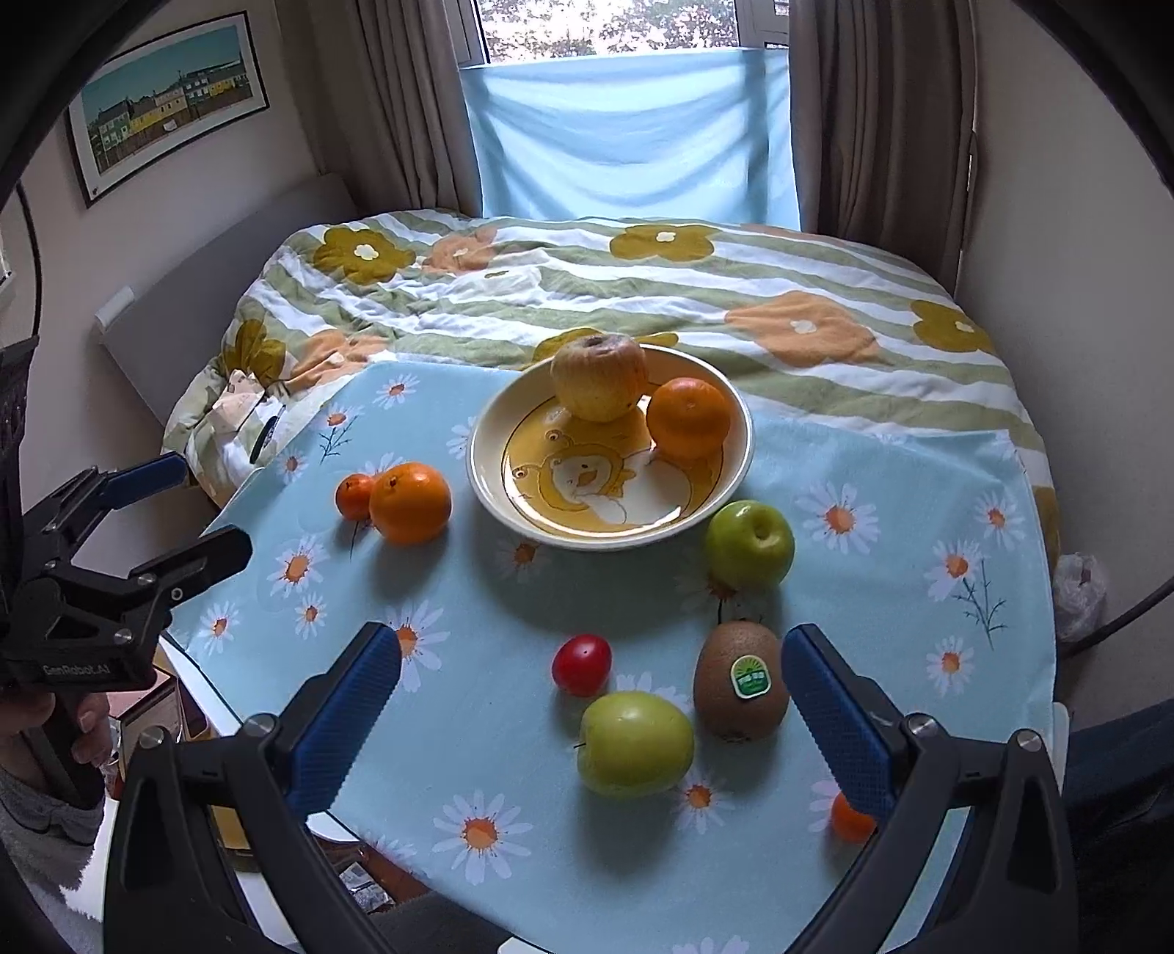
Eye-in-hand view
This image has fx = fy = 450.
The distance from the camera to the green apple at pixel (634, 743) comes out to 6.6 inches.
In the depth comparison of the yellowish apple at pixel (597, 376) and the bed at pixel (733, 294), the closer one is the yellowish apple.
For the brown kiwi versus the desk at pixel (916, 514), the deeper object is the desk.
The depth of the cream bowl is 11.0 inches.
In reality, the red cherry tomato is 1.2 inches wide.
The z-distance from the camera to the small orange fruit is 5.8 inches.
